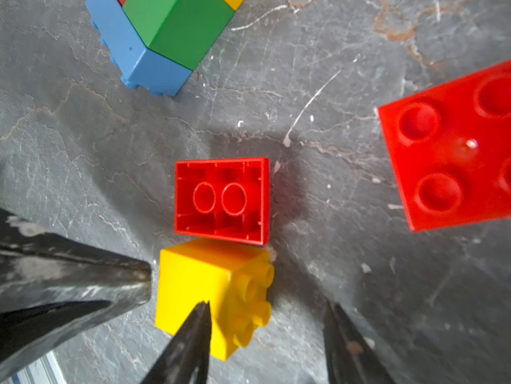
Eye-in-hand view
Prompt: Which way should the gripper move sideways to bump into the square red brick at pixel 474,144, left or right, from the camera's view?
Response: Right

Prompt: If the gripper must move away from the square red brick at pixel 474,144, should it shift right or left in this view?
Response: Left

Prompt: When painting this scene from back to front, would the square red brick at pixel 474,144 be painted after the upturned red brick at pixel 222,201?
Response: Yes

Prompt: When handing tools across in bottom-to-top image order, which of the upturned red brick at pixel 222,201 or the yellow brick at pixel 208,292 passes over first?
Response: The yellow brick

